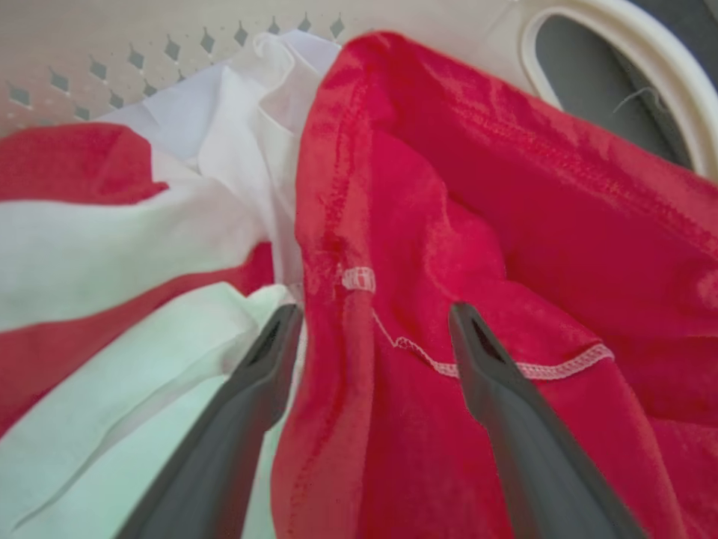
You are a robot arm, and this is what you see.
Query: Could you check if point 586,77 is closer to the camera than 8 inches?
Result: no
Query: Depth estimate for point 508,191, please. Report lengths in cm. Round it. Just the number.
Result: 14
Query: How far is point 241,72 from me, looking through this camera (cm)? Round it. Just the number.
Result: 15
